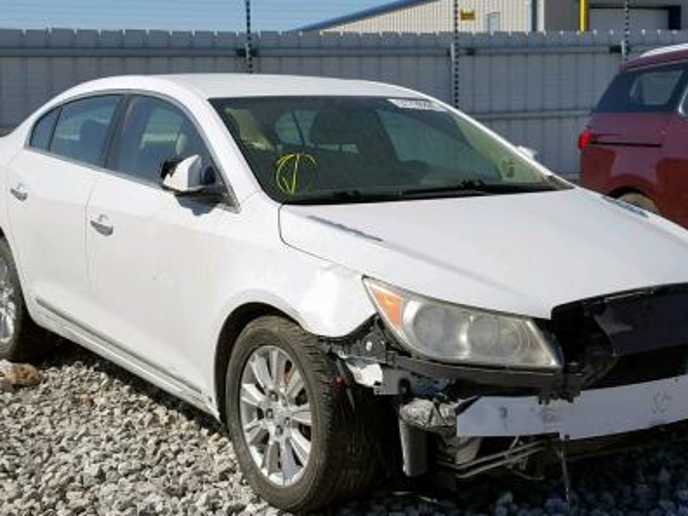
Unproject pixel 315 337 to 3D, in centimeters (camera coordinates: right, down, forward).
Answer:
(-10, 27, 397)

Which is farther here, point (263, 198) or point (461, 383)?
point (263, 198)

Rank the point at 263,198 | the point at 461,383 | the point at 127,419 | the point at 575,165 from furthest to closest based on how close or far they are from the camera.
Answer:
1. the point at 575,165
2. the point at 127,419
3. the point at 263,198
4. the point at 461,383

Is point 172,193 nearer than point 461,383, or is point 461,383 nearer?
point 461,383

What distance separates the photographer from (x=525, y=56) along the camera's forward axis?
1562cm

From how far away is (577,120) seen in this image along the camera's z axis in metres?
16.2

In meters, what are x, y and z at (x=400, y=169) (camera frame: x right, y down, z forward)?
(0.24, -0.37, 4.98)

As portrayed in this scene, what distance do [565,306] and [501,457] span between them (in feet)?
1.74

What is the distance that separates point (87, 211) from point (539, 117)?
1119cm

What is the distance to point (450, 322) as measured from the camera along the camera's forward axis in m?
3.75

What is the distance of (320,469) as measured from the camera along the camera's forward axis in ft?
12.9

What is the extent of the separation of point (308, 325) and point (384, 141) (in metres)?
1.46

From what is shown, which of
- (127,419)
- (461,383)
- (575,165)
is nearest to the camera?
(461,383)

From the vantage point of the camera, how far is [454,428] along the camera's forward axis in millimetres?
3693

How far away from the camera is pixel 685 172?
7549mm

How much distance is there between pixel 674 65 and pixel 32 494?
17.2 feet

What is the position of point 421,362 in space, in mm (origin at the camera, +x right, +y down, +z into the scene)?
(242, 325, 3688)

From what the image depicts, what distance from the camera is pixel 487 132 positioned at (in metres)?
5.62

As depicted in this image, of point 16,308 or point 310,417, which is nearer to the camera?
point 310,417

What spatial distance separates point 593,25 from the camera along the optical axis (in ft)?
111

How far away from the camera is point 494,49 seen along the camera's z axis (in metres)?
15.3

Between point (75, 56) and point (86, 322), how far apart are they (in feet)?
26.2

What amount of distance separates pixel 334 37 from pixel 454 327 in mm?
10940
